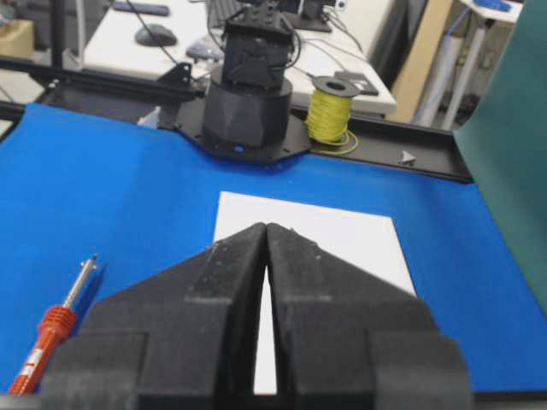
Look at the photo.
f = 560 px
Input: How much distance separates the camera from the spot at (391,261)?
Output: Approximately 0.531m
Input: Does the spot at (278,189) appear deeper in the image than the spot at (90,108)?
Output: No
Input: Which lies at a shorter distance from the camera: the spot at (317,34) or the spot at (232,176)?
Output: The spot at (232,176)
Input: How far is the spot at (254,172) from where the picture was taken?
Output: Approximately 0.631m
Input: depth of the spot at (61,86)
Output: Approximately 0.781m
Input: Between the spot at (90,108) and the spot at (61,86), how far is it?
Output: Approximately 0.083m
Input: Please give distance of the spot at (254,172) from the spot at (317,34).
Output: Approximately 0.833m
